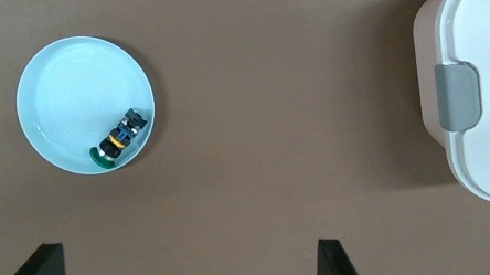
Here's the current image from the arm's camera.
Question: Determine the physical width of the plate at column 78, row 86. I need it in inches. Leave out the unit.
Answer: 7.3

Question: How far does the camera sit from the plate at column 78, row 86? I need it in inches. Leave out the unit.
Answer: 22.6

